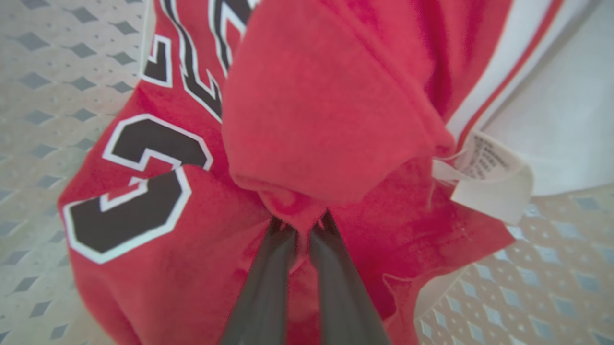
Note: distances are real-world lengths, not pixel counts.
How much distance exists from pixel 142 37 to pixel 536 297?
20.4 centimetres

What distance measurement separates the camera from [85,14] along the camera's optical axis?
84 millimetres

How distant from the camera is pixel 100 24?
0.299 feet

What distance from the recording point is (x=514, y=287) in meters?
0.094

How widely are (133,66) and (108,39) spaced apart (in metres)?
0.017

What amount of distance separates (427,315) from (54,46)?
0.212 m

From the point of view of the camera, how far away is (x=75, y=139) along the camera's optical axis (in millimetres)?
100

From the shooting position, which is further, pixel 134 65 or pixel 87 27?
pixel 134 65

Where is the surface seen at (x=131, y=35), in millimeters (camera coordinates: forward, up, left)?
(105, 61, 81)

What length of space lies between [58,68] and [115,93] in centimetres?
2.7

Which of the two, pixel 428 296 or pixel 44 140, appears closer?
pixel 44 140

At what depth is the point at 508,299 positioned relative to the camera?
95mm

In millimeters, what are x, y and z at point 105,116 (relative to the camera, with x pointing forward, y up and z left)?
(110, 24, 96)

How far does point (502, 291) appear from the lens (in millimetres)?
98

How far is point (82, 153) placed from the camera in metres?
0.105

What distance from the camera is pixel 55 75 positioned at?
83 millimetres

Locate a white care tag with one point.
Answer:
(489,178)

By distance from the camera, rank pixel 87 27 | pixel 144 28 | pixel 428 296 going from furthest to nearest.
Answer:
pixel 428 296, pixel 144 28, pixel 87 27
